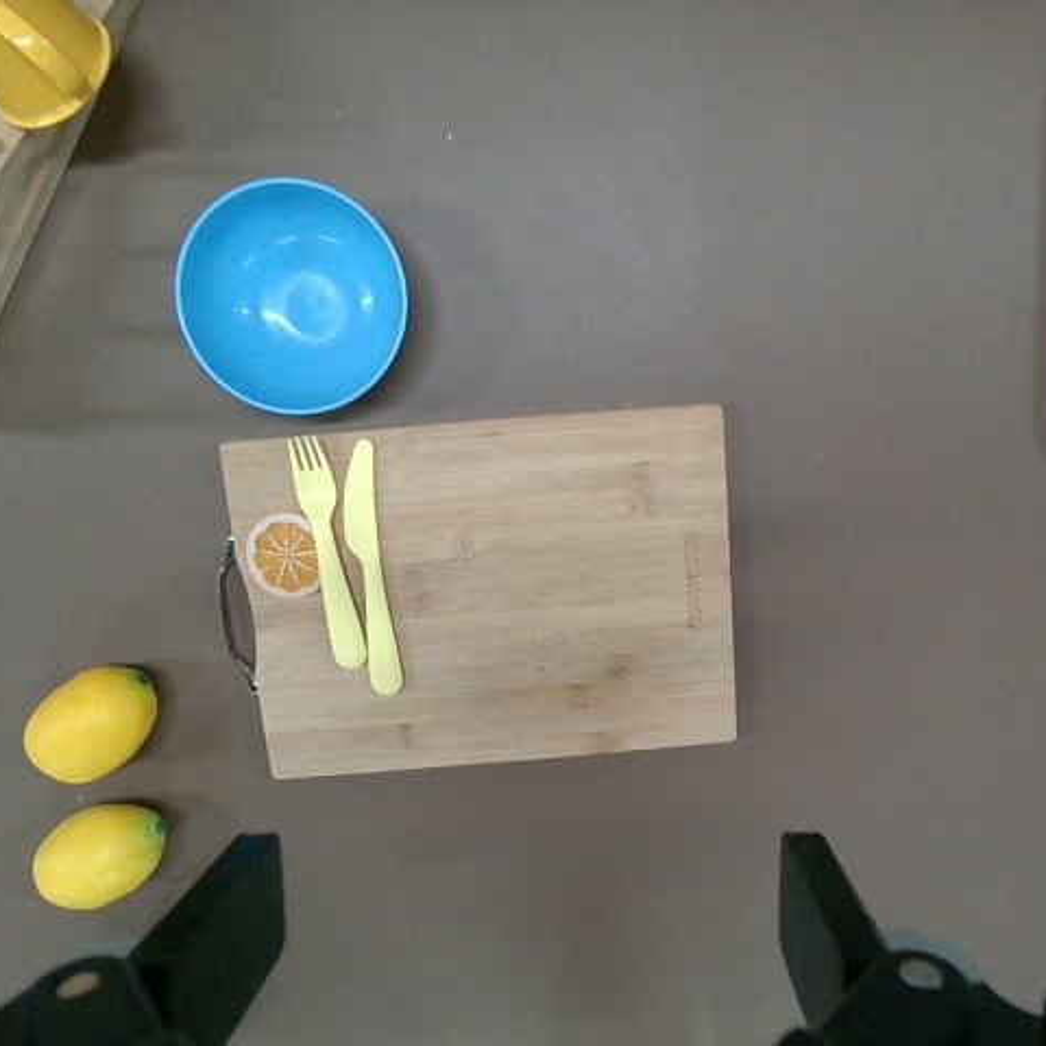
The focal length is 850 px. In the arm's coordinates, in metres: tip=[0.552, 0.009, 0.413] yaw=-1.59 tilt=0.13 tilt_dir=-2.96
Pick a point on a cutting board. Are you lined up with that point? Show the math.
Cutting board: pixel (558, 545)
Spot straight below the gripper: (553, 493)
Offset right in the picture ≈ 0.002 m
Offset up in the picture ≈ -0.036 m
Picture right, in the arm's axes = (cos(yaw), sin(yaw)) = (cos(-1.59), sin(-1.59)) = (-0.019, -1.000)
Picture up, in the arm's axes = (-sin(yaw), cos(yaw)) = (1.000, -0.019)
Move = offset right × picture right + offset up × picture up = 0.002 × (-0.019, -1.000) + (-0.036) × (1.000, -0.019) = (-0.036, -0.001) m
Target = tip + move = (0.552, 0.009) + (-0.036, -0.001) = (0.516, 0.008) m
Length of the move = √((-0.036)² + (-0.001)²) = 0.036 m
Lined up (within 0.02 m)? 0.036 ≥ 0.02, so no
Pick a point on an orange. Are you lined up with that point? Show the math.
Orange: pixel (282, 545)
Spot straight below the gripper: (553, 493)
Offset right in the picture ≈ -0.180 m
Offset up in the picture ≈ -0.029 m
Picture right, in the arm's axes = (cos(yaw), sin(yaw)) = (cos(-1.59), sin(-1.59)) = (-0.019, -1.000)
Picture up, in the arm's axes = (-sin(yaw), cos(yaw)) = (1.000, -0.019)
Move = offset right × picture right + offset up × picture up = -0.180 × (-0.019, -1.000) + (-0.029) × (1.000, -0.019) = (-0.026, 0.181) m
Target = tip + move = (0.552, 0.009) + (-0.026, 0.181) = (0.526, 0.190) m
Length of the move = √((-0.026)² + 0.181²) = 0.183 m
Lined up (within 0.02 m)? 0.183 ≥ 0.02, so no
